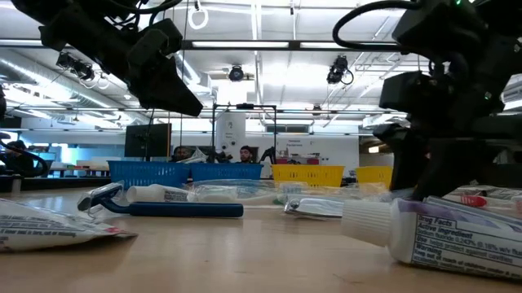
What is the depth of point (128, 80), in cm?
35.5
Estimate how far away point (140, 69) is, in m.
0.295
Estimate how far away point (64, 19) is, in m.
0.333
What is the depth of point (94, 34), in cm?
34.1
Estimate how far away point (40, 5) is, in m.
0.346
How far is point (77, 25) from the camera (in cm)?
33.6
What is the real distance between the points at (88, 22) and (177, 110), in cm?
15.5
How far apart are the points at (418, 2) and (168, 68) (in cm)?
30.7
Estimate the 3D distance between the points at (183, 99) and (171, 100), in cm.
1.7
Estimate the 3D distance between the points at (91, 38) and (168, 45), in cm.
10.7
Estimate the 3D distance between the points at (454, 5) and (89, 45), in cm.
41.9
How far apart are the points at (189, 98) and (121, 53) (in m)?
0.102
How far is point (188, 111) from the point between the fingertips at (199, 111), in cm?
2.2
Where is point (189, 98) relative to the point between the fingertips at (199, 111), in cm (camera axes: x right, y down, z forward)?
-0.7, -1.5, -2.8
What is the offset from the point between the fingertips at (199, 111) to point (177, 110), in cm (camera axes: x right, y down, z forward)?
-3.5, -0.2, 0.5
